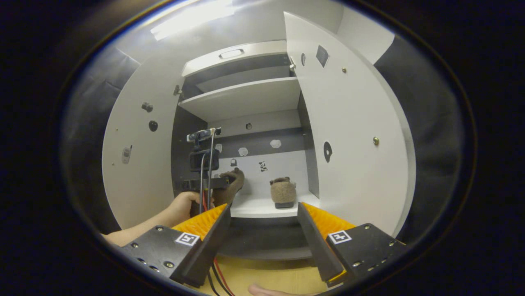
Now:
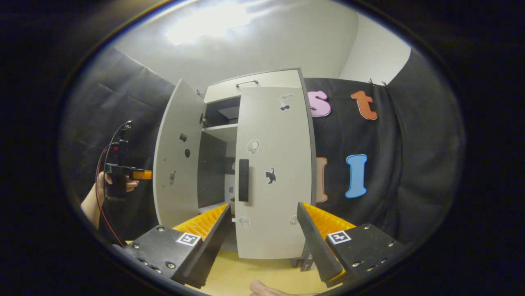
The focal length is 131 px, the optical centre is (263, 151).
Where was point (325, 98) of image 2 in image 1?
hidden
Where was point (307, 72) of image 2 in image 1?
hidden
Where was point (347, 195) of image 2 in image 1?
hidden
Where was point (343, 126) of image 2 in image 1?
hidden
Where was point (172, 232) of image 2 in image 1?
on the gripper
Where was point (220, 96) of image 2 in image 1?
[199, 67]
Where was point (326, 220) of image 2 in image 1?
on the gripper
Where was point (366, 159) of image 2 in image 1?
hidden
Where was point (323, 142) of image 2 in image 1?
hidden
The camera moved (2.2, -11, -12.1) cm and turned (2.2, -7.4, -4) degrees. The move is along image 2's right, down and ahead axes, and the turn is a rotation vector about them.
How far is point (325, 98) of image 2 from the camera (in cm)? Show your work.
Match in image 1: hidden, so can't triangulate
Depth by eye ~ 79.7 cm
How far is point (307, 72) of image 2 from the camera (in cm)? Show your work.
Match in image 1: hidden, so can't triangulate
Depth by eye ~ 186.7 cm
